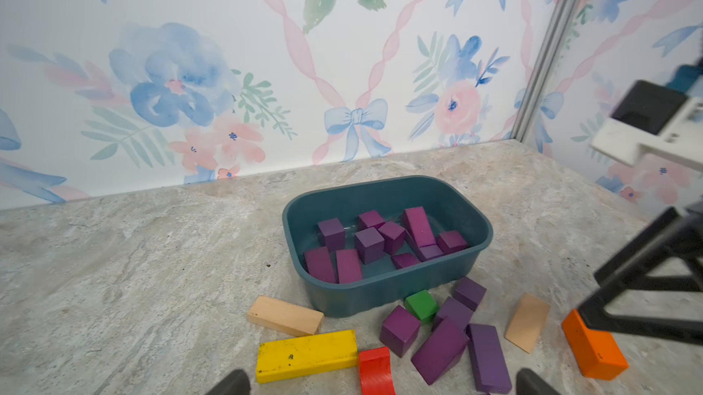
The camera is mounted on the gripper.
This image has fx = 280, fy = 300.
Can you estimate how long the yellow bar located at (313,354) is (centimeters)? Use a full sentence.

At full length, the yellow bar located at (313,354) measures close to 9 cm.

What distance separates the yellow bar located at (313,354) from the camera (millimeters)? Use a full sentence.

Measured from the camera, the yellow bar located at (313,354) is 254 mm away.

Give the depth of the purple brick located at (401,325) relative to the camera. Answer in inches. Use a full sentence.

The distance between the lens and the purple brick located at (401,325) is 11 in.

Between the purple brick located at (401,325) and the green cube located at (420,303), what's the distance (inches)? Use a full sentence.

Between the purple brick located at (401,325) and the green cube located at (420,303), the distance is 2 in.

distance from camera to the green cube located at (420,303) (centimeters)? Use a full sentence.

The green cube located at (420,303) appears at a camera distance of 31 cm.

